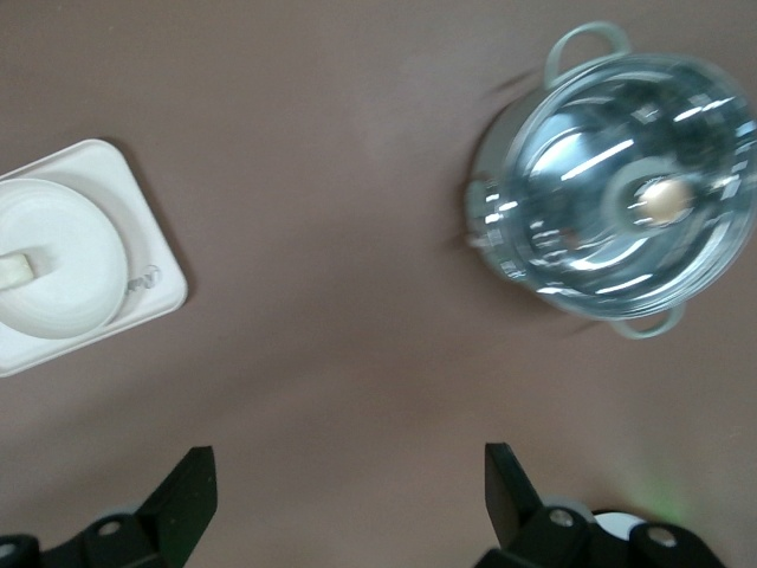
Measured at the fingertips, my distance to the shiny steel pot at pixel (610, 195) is 34 cm.
